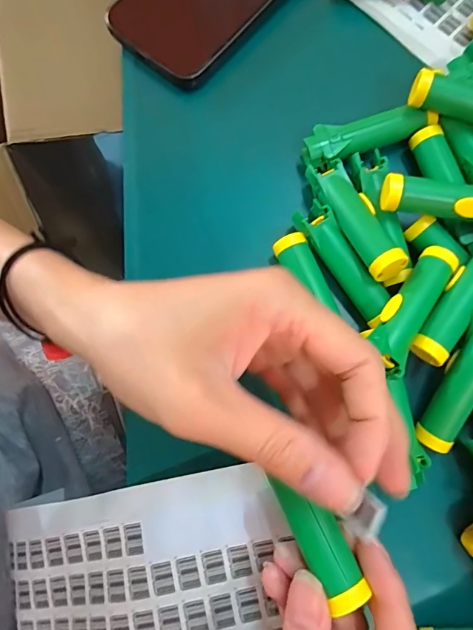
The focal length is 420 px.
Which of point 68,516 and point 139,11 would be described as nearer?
point 68,516

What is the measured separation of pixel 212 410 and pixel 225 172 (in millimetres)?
224

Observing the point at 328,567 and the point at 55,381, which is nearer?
the point at 328,567

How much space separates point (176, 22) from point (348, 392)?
1.068 feet

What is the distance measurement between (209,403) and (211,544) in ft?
0.362

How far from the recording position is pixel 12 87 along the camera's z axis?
1.808 feet

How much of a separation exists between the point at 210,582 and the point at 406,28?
1.163ft

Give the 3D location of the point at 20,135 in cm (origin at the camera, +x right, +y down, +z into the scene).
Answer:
(-25.5, -21.4, 51.4)

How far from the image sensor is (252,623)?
7.94 inches

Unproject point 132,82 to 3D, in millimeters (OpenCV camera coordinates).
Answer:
(-68, -154, 280)

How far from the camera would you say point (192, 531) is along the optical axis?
0.211 m

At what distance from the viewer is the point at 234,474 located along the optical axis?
21.2 cm

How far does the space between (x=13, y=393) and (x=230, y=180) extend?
237 mm

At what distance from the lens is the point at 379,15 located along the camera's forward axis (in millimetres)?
277

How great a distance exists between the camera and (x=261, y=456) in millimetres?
141

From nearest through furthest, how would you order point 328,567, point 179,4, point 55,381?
point 328,567 → point 179,4 → point 55,381

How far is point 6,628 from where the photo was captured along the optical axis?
286 mm

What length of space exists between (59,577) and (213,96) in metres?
0.305

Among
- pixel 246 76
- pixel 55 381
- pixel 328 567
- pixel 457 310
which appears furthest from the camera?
pixel 55 381

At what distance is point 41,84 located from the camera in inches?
22.36

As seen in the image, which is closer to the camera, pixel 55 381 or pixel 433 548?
pixel 433 548

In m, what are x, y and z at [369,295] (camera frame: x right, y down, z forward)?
(0.073, -0.011, 0.224)

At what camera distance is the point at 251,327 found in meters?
0.150
